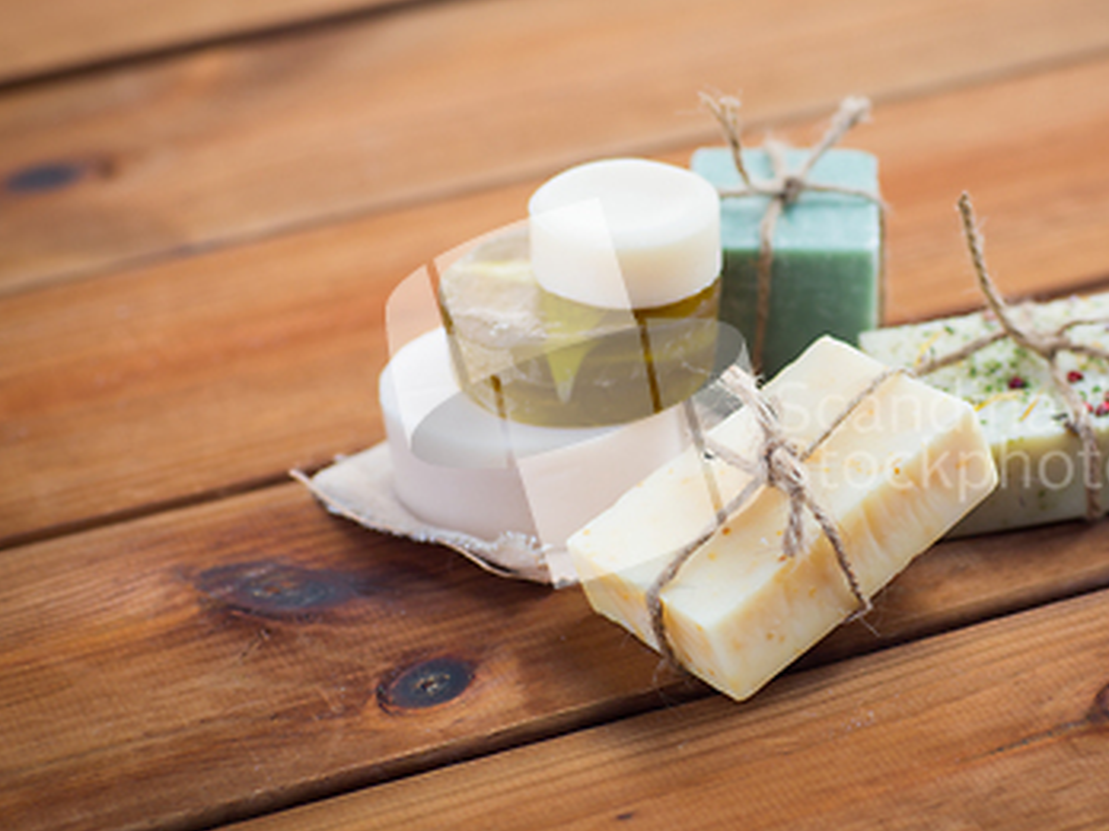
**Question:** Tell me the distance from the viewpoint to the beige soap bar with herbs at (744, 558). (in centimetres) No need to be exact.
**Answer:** approximately 43 centimetres

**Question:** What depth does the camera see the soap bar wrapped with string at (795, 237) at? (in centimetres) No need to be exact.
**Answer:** approximately 48 centimetres

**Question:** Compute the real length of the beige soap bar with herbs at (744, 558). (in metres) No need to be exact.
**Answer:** approximately 0.08 metres

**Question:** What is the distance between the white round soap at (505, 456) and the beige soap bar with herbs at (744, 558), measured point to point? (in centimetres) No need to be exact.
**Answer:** approximately 6 centimetres

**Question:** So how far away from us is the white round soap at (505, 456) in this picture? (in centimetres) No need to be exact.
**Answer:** approximately 46 centimetres

